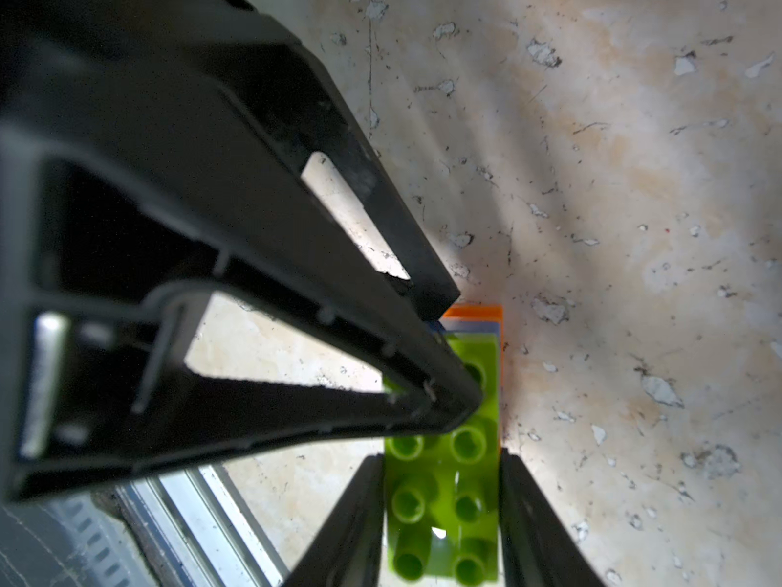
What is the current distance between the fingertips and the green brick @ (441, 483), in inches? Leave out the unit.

0.2

